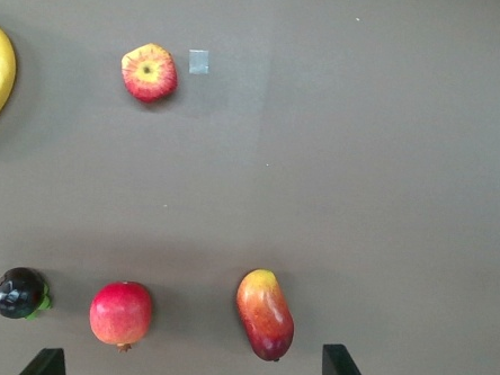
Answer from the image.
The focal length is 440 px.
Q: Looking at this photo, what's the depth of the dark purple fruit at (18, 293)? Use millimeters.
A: ~527mm
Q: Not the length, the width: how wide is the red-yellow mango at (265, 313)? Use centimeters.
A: ~6.4cm
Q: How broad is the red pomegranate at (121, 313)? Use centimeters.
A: ~7.5cm
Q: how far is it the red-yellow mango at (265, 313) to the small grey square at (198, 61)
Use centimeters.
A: ~33.4cm
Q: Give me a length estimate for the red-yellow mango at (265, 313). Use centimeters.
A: ~11.3cm
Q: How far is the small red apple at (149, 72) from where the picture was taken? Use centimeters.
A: ~50.4cm
